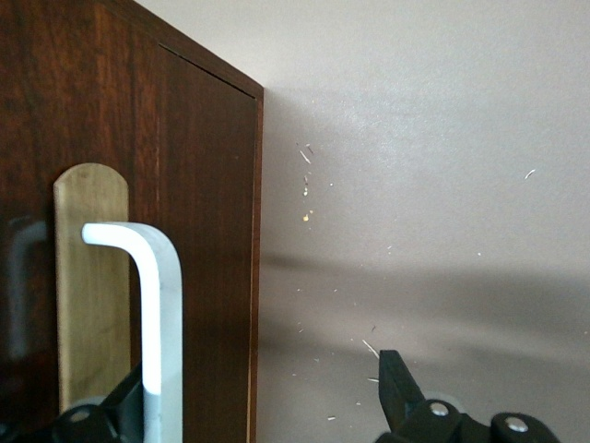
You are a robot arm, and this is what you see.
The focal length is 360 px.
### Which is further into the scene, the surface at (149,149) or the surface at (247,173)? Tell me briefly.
The more distant is the surface at (247,173).

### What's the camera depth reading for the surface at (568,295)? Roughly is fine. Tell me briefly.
Maybe 208 mm.

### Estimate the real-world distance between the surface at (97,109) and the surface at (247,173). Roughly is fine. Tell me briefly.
Roughly 122 mm in a straight line.

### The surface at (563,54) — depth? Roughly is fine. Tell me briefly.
The surface at (563,54) sits about 201 mm away.

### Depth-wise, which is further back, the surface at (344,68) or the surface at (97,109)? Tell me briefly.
The surface at (344,68) sits farther back.

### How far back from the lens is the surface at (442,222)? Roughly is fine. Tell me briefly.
Maybe 230 mm.

